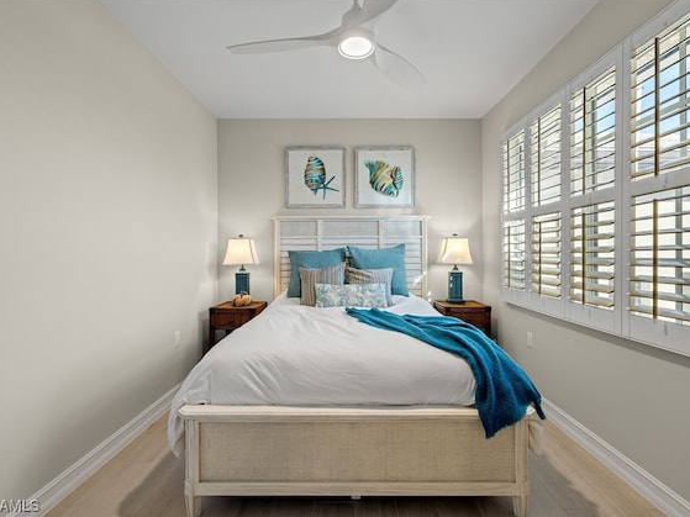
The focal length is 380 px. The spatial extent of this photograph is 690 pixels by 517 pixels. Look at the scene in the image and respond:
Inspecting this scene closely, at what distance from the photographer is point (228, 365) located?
176 centimetres

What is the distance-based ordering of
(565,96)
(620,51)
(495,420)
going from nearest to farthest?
(495,420) → (620,51) → (565,96)

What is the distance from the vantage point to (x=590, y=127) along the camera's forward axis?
2266 millimetres

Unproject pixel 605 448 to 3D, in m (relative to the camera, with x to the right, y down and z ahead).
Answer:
(1.49, 1.09, 2.15)

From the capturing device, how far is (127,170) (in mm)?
2478

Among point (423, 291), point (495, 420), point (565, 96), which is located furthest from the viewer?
point (423, 291)

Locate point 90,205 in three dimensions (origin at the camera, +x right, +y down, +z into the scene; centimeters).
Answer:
(-141, -30, 212)

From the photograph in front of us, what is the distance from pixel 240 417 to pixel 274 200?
279 centimetres

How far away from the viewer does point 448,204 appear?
409cm

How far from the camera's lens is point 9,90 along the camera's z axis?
5.35 feet

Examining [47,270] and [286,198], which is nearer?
[47,270]

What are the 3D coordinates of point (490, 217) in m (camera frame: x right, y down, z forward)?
(1.50, -0.42, 3.85)

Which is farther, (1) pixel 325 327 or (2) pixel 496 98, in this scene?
(2) pixel 496 98

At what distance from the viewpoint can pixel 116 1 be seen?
2203 mm

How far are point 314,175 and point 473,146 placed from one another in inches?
69.3

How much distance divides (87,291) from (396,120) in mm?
3261

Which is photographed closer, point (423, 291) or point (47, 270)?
point (47, 270)

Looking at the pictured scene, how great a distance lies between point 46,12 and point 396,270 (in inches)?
116

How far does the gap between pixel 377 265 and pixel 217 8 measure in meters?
2.32

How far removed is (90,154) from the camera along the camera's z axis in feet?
6.97

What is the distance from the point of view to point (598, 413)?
224cm

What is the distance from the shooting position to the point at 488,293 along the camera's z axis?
12.9 ft

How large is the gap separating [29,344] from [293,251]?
8.01 feet
